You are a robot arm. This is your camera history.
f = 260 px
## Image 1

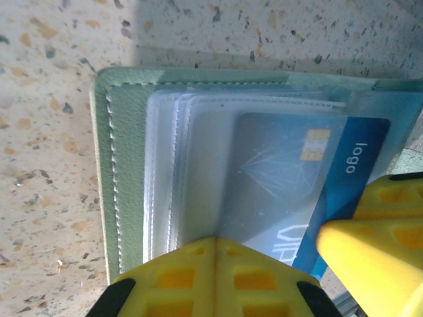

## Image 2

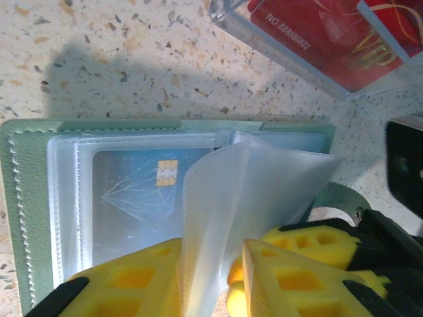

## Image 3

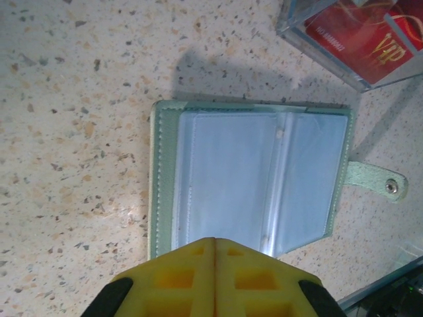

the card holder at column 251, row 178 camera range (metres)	0.14
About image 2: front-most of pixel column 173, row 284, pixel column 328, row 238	pixel column 173, row 284
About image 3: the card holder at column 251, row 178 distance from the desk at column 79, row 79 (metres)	0.09
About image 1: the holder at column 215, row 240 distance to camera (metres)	0.09
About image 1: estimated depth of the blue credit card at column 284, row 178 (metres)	0.09
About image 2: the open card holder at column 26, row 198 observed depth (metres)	0.08
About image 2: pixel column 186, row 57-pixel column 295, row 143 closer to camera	pixel column 186, row 57
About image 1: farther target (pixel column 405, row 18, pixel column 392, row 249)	pixel column 405, row 18
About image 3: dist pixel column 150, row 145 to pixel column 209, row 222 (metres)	0.05
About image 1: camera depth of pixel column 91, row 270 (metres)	0.08
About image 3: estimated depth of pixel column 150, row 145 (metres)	0.12
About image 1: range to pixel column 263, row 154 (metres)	0.09
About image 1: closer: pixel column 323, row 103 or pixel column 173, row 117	pixel column 173, row 117
